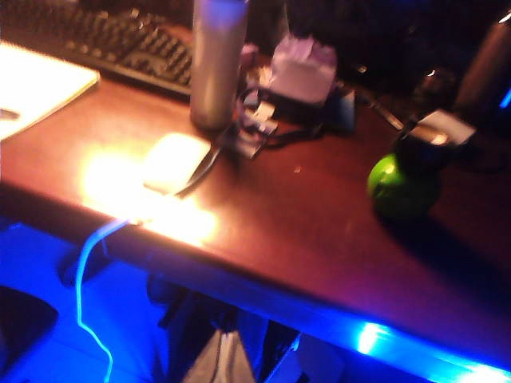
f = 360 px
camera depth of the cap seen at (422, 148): 0.390 m.
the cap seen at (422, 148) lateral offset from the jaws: Right 0.178 m.
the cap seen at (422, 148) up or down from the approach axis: Down.
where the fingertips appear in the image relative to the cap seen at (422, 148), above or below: Below.
